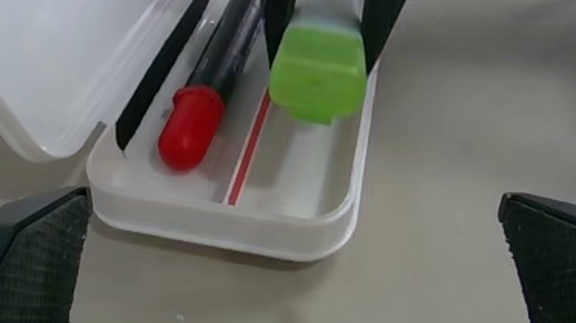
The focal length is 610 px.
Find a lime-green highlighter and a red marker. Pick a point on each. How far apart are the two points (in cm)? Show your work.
Lime-green highlighter: at (321, 62), depth ~ 18.1 cm
Red marker: at (200, 102), depth ~ 21.4 cm
Offset across the image ~ 4.0 cm
Depth offset = 21.4 - 18.1 = 3.3 cm
Distance = sqrt(offset across the image**2 + depth offset**2) = sqrt(4.0**2 + 3.3**2) = 5.2 cm
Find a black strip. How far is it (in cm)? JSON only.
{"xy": [156, 74], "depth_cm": 23.2}
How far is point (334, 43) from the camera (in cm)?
18.6
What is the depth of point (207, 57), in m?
0.23
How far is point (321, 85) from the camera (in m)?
0.18
